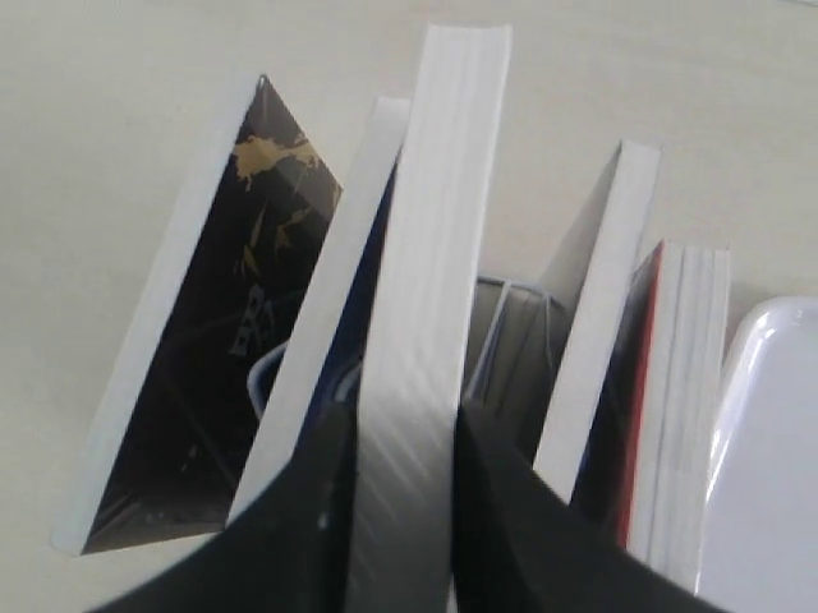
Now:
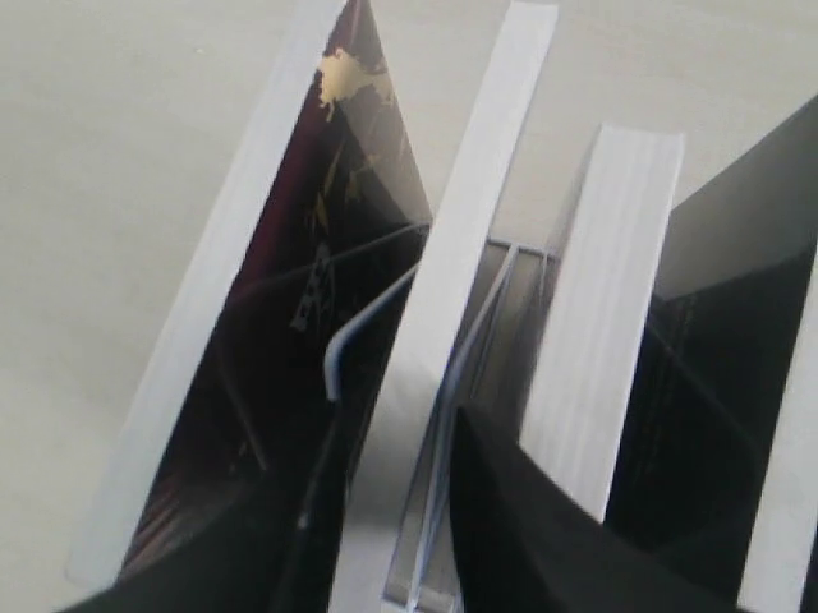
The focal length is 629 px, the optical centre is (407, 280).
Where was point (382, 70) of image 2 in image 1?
[302, 142]
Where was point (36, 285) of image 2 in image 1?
[45, 327]
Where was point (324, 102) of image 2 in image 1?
[241, 177]
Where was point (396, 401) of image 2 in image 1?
[287, 405]
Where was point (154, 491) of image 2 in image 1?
[111, 481]
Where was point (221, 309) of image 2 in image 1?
[159, 343]
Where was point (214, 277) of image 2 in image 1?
[153, 319]
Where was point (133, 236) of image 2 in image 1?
[128, 279]
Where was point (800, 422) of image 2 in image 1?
[575, 405]
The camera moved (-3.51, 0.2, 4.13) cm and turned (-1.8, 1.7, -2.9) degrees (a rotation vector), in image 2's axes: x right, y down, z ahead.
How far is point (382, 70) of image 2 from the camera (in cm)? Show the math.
Match in image 1: (302, 142)
Lens distortion: small
Corrected for the turn = (302, 142) rotated by (1.8, -1.7, 2.9) degrees = (290, 115)
Shift in x = 290 - 382 = -92 px
Pixels from centre = 290 - 407 = -117 px
Depth = (focal length * move right - pixels from centre * move ahead) / shift = (629 * (-3.51) - (-117) * 4.13) / (-92) = (-2207.79 - (-483.21)) / (-92) = -1724.58 / (-92) = 18.7 cm
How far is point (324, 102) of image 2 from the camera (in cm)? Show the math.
Match in image 1: (241, 177)
Lens distortion: small
Corrected for the turn = (241, 177) rotated by (1.8, -1.7, 2.9) degrees = (226, 147)
Shift in x = 226 - 324 = -98 px
Pixels from centre = 226 - 407 = -181 px
Depth = (focal length * move right - pixels from centre * move ahead) / shift = (629 * (-3.51) - (-181) * 4.13) / (-98) = (-2207.79 - (-747.53)) / (-98) = -1460.26 / (-98) = 14.9 cm
